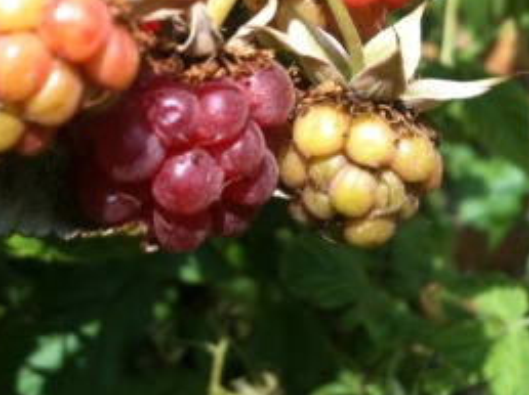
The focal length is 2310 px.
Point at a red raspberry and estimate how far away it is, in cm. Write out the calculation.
Position in the image: (185, 156)
Edges: (80, 203), (292, 107)
Size in the image = sqrt((292 - 80)^2 + (203 - 107)^2) = 233 px
Physical size: about 1.8 cm
Distance from the camera = focal length * physical size / size in the image = 2310 * 1.8 / 233 = 17.8 cm
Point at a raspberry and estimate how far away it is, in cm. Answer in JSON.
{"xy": [11, 46], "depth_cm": 16.1}
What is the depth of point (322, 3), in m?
0.197
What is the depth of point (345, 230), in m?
0.195
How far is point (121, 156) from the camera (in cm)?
17.7
